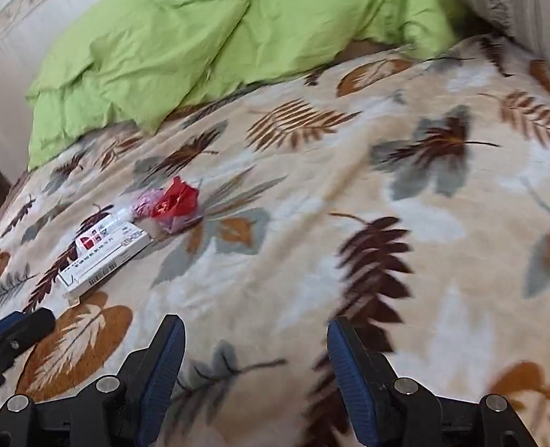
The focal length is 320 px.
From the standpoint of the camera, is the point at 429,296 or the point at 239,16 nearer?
the point at 429,296

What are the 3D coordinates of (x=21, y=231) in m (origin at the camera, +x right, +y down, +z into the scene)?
(-0.492, 0.010, 0.488)

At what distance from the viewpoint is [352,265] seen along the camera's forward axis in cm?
23.5

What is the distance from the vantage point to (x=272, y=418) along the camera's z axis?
169mm

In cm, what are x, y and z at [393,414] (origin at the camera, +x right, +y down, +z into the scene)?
(3.1, 4.8, 6.7)

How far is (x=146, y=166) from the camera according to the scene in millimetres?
469

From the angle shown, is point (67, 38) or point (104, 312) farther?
point (67, 38)

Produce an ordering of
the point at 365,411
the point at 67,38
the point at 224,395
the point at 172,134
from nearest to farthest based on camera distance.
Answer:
1. the point at 365,411
2. the point at 224,395
3. the point at 172,134
4. the point at 67,38

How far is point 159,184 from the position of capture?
1.378 feet

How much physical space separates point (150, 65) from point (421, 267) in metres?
0.571

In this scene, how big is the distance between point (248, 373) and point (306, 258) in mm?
101

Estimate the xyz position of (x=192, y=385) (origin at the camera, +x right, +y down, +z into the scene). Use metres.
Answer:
(-0.056, 0.112, 0.198)

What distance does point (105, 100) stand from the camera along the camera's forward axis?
0.564 m

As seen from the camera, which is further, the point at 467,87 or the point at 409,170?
the point at 467,87

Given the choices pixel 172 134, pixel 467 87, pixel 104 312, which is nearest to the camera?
pixel 104 312

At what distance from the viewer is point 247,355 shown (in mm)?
205

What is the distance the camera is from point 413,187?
0.275m

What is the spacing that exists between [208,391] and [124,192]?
1.112ft

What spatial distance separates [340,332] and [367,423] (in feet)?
0.131

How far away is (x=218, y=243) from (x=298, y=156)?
14.0 cm

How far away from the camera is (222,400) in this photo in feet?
0.607

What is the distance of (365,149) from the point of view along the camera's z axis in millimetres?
321

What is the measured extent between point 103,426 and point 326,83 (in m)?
0.541
